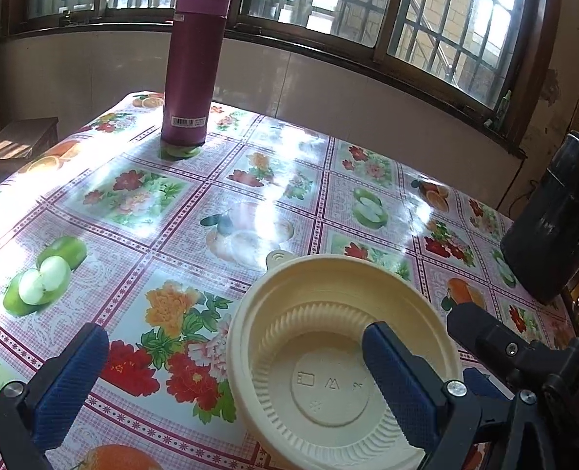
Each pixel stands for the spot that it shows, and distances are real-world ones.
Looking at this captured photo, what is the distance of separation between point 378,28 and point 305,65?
0.394 meters

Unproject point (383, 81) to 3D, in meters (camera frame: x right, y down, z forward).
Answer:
(0.362, -0.547, 0.953)

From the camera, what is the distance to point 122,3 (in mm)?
908

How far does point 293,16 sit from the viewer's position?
0.967 metres

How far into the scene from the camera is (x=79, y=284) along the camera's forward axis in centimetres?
17.2

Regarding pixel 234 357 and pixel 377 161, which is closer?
pixel 234 357

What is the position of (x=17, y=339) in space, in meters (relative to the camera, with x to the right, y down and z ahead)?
(-0.167, 0.068, 0.122)

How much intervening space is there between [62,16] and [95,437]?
1.693m

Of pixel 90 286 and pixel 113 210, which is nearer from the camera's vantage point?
pixel 90 286

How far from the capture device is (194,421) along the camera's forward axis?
5.35 inches

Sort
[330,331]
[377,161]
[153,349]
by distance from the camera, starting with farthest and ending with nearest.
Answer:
[377,161], [330,331], [153,349]

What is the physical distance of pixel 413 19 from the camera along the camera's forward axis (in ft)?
3.150

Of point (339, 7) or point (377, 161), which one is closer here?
point (377, 161)

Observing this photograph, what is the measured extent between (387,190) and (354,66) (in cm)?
74.8

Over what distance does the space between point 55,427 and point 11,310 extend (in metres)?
0.147

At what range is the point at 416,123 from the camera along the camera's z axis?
1027 millimetres

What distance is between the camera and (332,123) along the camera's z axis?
1.077m

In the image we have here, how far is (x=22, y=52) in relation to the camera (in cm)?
85.4

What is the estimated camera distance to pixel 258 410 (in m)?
0.111

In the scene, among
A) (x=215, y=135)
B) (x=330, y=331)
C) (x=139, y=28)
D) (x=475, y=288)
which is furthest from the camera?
(x=139, y=28)

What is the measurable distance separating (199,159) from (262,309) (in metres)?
0.241

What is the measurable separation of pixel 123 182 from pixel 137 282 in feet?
0.434

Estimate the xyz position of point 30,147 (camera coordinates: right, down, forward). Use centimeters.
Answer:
(-86.7, -31.3, 71.0)
